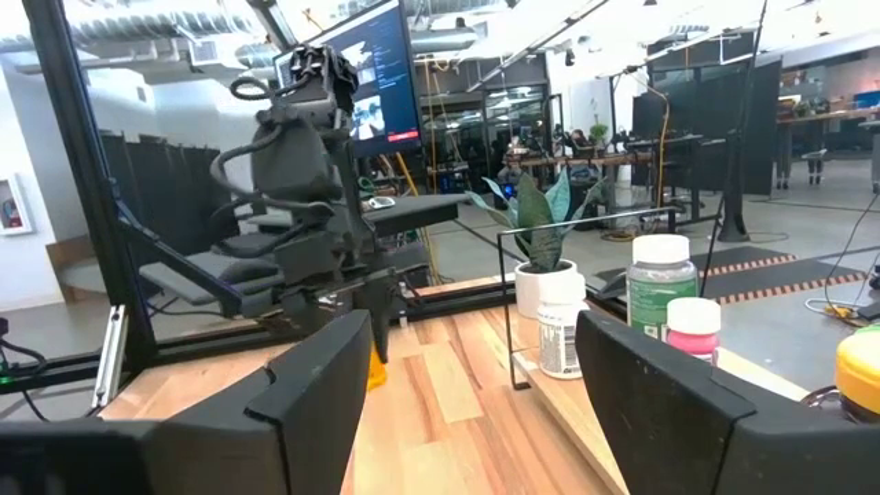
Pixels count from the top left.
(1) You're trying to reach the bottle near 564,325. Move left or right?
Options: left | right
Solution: right
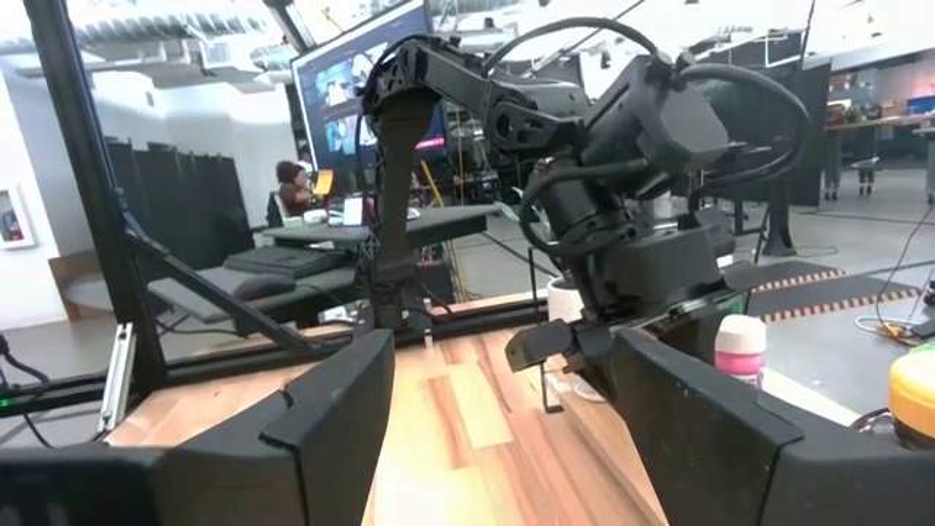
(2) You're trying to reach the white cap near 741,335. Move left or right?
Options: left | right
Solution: right
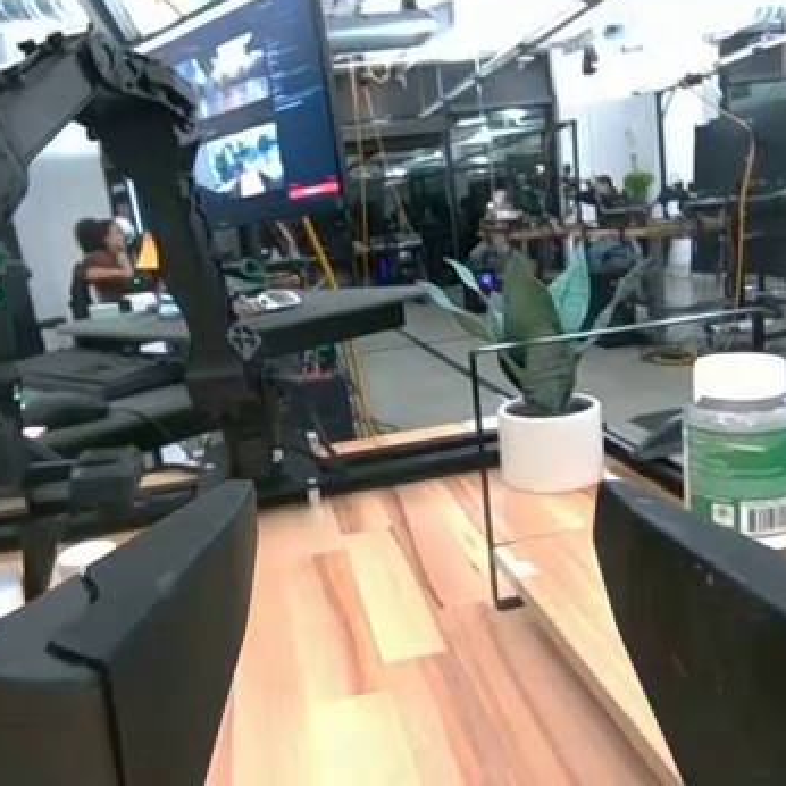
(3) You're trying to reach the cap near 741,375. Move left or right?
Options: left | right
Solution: right
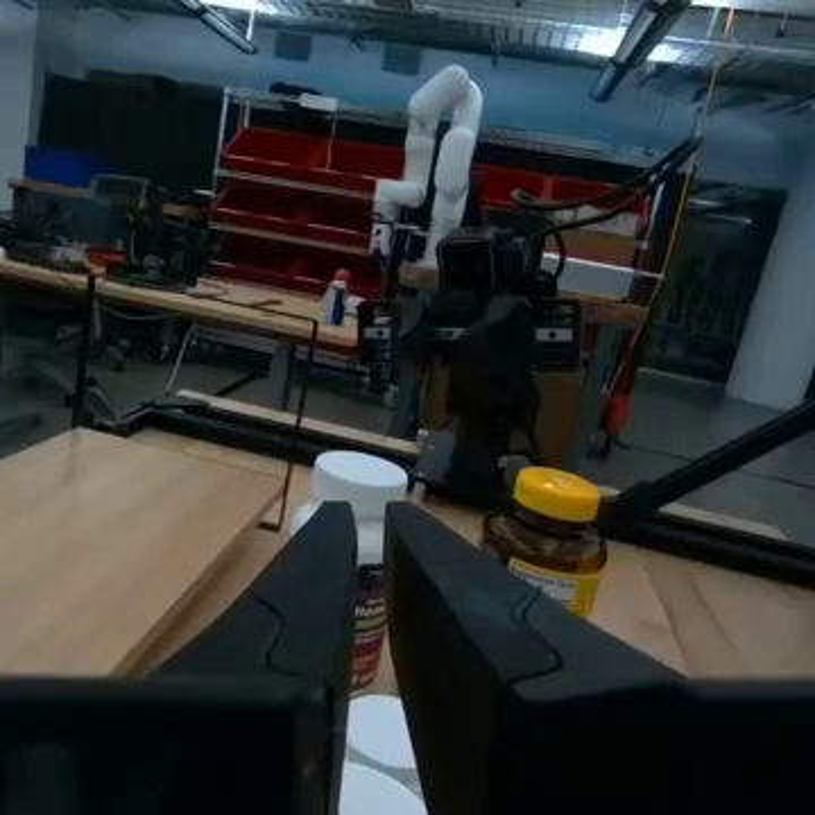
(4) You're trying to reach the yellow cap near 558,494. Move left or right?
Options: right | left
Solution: right
